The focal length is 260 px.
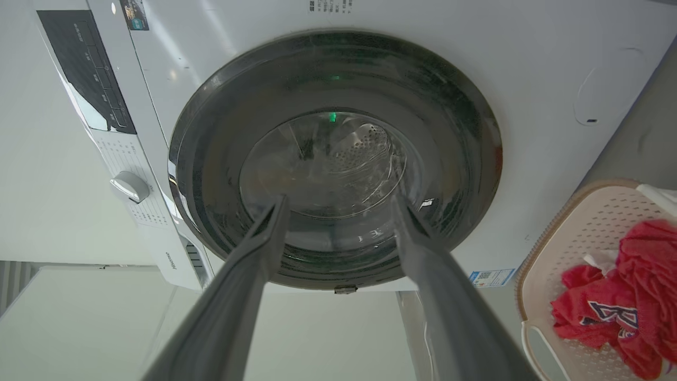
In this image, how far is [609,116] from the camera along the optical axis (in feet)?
1.254

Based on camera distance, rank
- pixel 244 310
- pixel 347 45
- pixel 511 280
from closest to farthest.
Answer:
pixel 244 310 → pixel 347 45 → pixel 511 280

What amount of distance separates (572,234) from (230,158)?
1.748 ft

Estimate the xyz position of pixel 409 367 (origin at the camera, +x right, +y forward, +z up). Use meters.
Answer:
(0.331, 1.140, -0.804)

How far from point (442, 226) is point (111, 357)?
1.111 meters

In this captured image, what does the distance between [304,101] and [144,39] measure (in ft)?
0.660

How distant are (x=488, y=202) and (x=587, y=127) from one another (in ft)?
0.633

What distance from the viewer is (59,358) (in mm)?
810

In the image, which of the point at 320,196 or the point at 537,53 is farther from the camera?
the point at 320,196

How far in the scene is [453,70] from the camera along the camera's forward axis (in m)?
0.277

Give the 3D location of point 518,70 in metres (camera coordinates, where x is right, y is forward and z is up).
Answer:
(0.239, 0.331, 0.155)

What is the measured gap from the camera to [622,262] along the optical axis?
34.7 cm

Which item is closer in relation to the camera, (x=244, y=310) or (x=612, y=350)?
(x=244, y=310)

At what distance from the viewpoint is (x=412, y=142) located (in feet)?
1.214

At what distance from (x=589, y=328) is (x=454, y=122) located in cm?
38.4

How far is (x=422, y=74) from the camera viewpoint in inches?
11.11

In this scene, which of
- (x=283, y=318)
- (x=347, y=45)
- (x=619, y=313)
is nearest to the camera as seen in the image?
(x=347, y=45)

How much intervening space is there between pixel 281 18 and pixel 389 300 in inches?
53.94

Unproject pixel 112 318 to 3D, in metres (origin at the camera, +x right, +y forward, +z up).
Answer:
(-0.794, 0.888, -0.463)

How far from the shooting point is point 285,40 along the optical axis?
25.1cm

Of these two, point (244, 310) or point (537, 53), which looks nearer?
point (244, 310)

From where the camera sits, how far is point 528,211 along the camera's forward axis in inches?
19.58

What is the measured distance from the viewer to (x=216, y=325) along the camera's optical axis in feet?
0.199
